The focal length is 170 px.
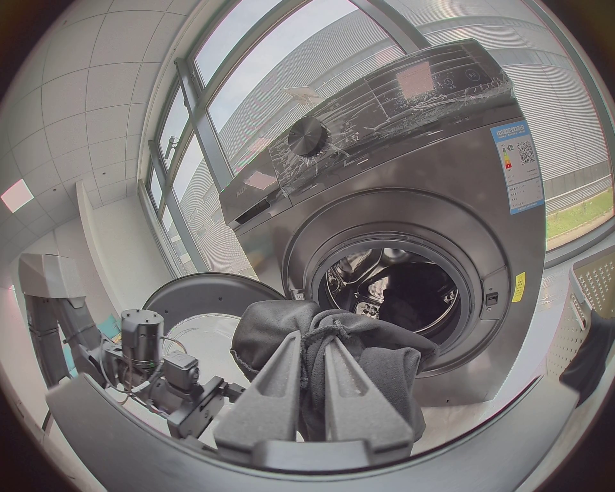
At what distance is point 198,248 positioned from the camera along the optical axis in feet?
6.983

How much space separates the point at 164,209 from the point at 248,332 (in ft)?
11.940

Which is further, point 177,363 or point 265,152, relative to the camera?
point 265,152

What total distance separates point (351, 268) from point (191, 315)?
537 mm

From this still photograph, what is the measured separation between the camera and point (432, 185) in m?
0.168

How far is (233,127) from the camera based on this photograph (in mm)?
1089

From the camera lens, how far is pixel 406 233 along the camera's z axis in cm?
21.5

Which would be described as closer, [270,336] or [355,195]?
[270,336]

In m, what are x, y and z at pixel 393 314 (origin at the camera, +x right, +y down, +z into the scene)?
(0.269, 0.217, 0.472)

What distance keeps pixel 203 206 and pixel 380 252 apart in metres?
1.900

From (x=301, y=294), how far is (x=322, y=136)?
1.041ft

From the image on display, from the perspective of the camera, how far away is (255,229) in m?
0.354

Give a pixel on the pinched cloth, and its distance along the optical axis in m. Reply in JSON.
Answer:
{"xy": [320, 346], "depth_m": 0.073}

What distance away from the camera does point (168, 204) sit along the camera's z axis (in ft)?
6.627

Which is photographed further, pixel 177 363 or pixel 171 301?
pixel 171 301

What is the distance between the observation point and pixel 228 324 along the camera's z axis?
0.311m

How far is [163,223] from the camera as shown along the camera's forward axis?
2.732 metres

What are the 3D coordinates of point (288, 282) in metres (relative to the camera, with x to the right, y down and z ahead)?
(-0.047, 0.084, 0.380)
